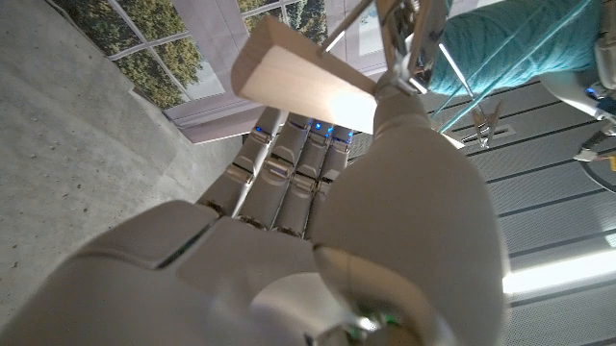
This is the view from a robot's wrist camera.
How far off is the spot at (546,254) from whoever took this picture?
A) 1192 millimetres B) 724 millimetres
A) 1192 millimetres
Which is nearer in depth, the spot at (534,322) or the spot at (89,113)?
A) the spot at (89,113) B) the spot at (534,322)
A) the spot at (89,113)
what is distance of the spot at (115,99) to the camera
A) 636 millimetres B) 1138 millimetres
A) 636 millimetres
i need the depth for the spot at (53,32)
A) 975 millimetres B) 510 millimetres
B) 510 millimetres
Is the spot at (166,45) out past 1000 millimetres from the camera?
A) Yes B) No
B) No
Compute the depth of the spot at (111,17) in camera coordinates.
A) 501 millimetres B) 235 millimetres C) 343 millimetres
A) 501 millimetres
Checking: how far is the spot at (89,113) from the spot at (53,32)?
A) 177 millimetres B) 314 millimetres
A) 177 millimetres
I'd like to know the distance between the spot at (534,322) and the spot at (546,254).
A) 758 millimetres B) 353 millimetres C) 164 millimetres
B) 353 millimetres
